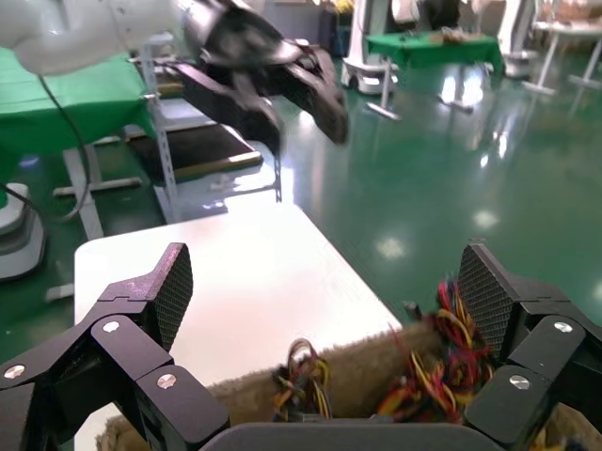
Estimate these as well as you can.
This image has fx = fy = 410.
Operator: The point at 198,347 is how far from the camera in metres? Leave out the unit.
Robot: 0.76
Operator: Which one's nearer, the point at 210,25 or the point at 369,361?
Robot: point at 210,25
Operator: What distance separates the point at 559,64 from the point at 210,25 in metres? Leave out the unit.
Robot: 6.46
Operator: Let me know the depth of the point at 364,237. I need it in metres. Leave out the unit.
Robot: 2.27
Operator: Depth-wise, which is further back, the point at 559,64 or the point at 546,86?
Robot: point at 559,64
